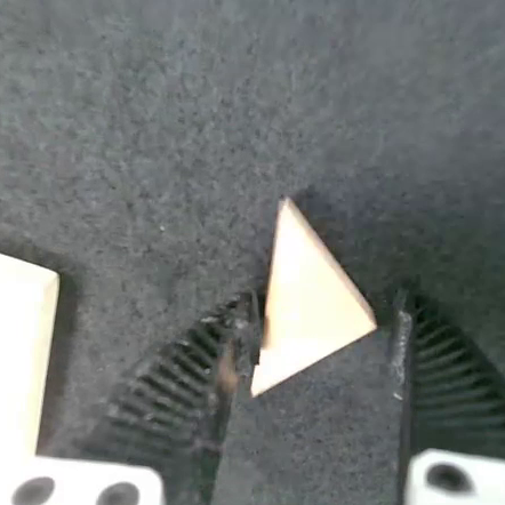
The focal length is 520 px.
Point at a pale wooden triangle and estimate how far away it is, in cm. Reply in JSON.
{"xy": [318, 312], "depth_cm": 11.3}
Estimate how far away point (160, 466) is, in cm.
8.1
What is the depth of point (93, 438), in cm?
8.4
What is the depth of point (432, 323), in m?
0.11
